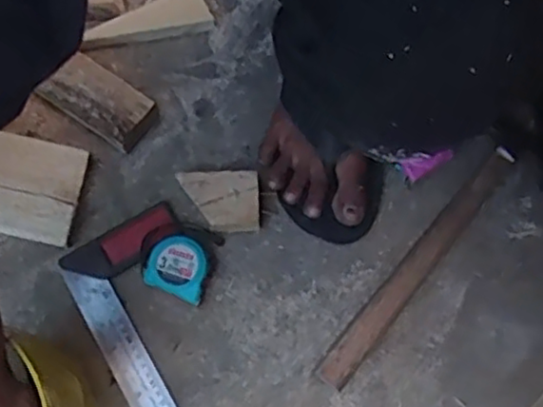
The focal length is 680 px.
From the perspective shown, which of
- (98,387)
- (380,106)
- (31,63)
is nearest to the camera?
(380,106)

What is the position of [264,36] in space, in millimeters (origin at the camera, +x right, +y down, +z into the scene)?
(-7, -182, 741)

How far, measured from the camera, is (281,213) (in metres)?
0.690

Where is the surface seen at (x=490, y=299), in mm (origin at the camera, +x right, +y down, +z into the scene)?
(216, 94, 658)

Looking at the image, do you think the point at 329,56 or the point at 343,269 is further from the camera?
the point at 343,269

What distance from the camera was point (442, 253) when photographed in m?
0.665

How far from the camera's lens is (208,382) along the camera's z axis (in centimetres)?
64.9

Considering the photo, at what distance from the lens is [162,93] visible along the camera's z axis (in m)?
0.733

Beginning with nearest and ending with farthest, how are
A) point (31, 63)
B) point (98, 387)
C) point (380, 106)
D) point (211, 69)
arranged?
point (380, 106)
point (31, 63)
point (98, 387)
point (211, 69)

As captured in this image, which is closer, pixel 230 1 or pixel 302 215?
pixel 302 215

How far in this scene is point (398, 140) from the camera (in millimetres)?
317

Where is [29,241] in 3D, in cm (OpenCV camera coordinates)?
(-24.0, 3.7, 68.4)

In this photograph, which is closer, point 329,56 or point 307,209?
point 329,56

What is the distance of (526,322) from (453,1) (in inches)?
18.00

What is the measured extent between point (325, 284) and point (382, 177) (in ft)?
0.414

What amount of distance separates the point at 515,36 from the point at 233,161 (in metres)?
0.447

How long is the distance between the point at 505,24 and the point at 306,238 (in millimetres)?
424

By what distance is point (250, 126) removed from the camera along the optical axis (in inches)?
28.17

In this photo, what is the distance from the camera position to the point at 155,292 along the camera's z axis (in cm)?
66.2

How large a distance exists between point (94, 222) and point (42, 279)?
0.243ft

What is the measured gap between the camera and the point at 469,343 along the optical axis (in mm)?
646

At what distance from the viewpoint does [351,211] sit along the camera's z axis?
66.3 cm

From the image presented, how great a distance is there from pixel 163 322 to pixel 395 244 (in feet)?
0.790
